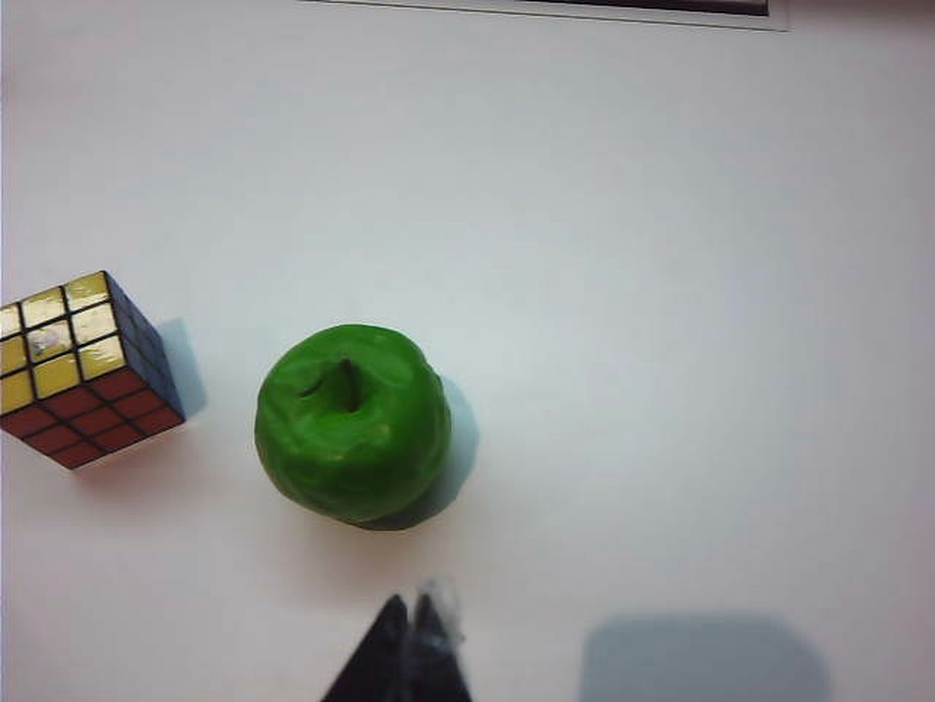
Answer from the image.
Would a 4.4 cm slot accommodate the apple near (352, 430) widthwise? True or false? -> false
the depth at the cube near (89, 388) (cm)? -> roughly 27.9 cm
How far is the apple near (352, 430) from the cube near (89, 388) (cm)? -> roughly 12.0 cm
